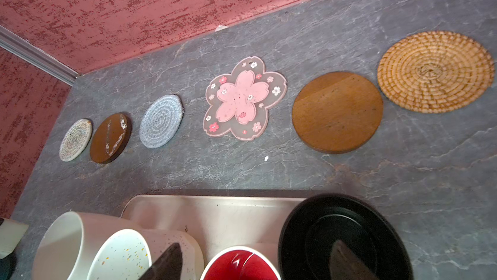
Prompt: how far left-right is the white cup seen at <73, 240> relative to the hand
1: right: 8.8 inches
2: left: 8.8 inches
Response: 2: left: 8.8 inches

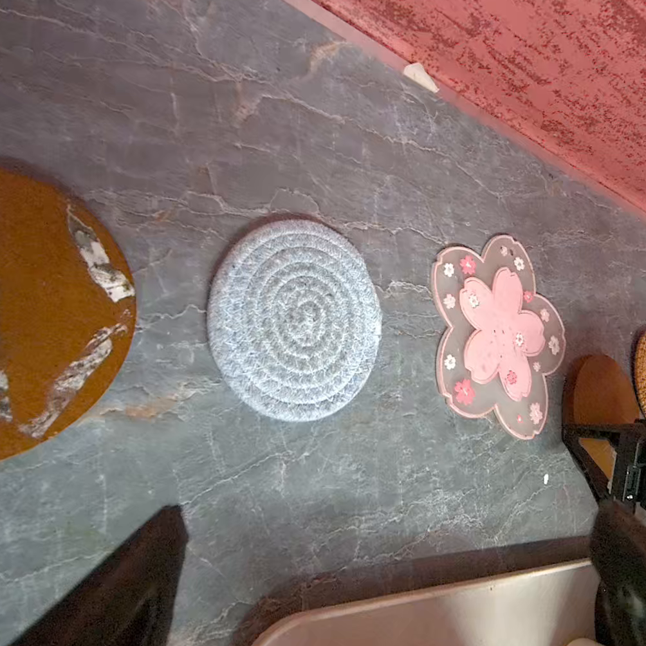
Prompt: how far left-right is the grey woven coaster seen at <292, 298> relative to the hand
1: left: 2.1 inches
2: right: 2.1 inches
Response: 1: left: 2.1 inches

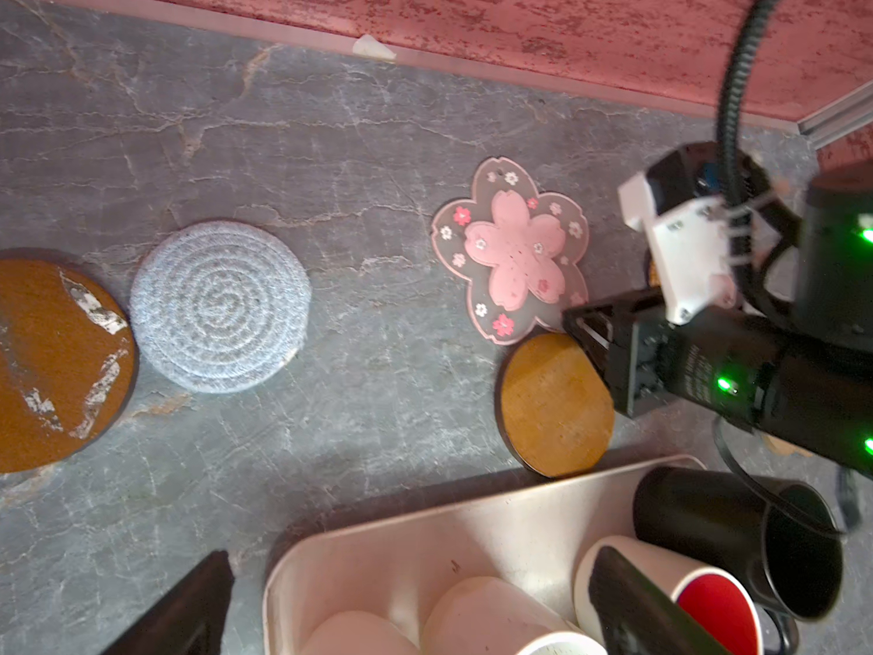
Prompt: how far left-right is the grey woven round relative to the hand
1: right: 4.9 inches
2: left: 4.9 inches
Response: 2: left: 4.9 inches

